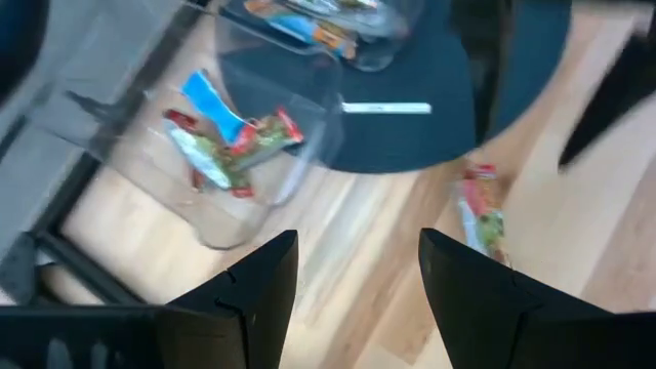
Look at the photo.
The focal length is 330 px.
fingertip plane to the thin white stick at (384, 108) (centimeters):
25.3
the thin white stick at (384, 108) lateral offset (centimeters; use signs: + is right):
4.5
